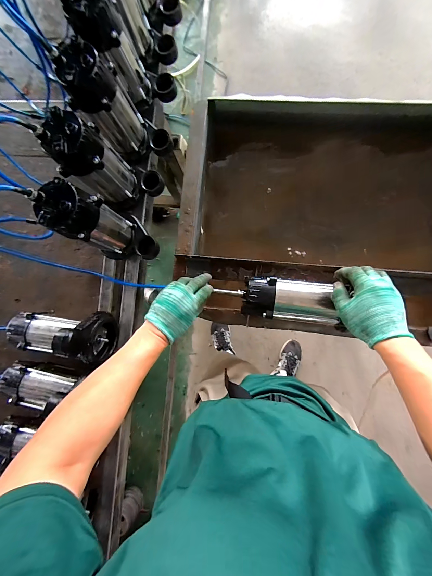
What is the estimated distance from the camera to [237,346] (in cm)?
134.9

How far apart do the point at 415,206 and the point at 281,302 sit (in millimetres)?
581

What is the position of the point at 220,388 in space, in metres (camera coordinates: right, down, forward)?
(0.010, 0.221, 0.545)

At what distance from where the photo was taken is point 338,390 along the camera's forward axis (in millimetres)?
1257

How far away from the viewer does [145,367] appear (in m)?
0.431

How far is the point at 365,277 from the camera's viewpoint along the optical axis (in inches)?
16.20

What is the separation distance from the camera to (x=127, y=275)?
2.108ft

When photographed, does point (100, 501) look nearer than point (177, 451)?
No

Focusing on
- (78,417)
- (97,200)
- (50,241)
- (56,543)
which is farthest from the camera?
(50,241)

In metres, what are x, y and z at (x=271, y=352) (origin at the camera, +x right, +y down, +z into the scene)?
(0.299, 0.349, 1.344)

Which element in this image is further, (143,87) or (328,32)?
(328,32)

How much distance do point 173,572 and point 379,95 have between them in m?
2.108

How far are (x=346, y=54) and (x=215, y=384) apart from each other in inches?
75.60

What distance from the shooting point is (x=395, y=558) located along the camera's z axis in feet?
0.584

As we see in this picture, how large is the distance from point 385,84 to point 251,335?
1645 millimetres

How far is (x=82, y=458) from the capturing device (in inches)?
12.67

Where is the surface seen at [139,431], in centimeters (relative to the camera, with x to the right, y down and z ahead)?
(-41.9, 78.9, 136.8)

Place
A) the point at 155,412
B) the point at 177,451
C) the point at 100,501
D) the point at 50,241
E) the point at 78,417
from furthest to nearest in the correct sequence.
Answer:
the point at 155,412 > the point at 50,241 > the point at 100,501 > the point at 177,451 > the point at 78,417

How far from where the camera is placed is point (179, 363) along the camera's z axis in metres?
1.386

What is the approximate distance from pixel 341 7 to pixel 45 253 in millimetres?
1999

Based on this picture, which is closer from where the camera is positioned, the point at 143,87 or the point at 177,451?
the point at 177,451

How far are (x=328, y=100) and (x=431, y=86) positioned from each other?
1.293 m

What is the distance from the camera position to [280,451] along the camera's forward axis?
299mm
